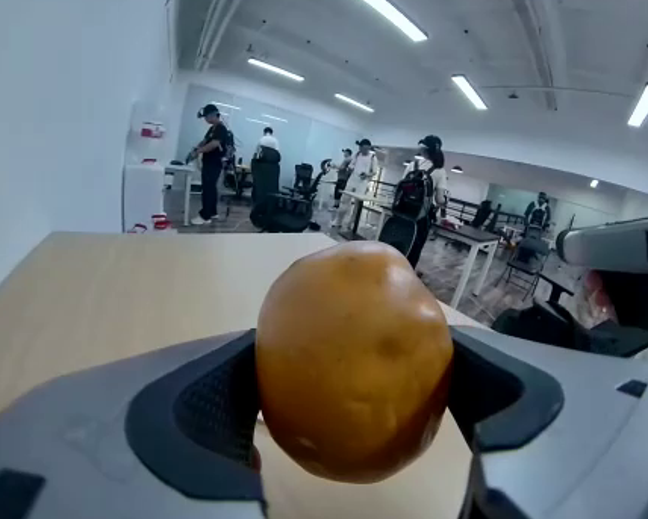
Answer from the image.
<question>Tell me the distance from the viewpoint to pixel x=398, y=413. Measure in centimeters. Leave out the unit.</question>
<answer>7.8</answer>
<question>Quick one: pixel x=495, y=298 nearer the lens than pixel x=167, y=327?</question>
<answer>No.</answer>
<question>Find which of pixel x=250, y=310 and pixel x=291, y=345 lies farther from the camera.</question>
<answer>pixel x=250, y=310</answer>
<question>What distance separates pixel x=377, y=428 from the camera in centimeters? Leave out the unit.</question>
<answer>7.7</answer>
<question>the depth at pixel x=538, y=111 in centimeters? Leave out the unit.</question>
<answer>269.3</answer>
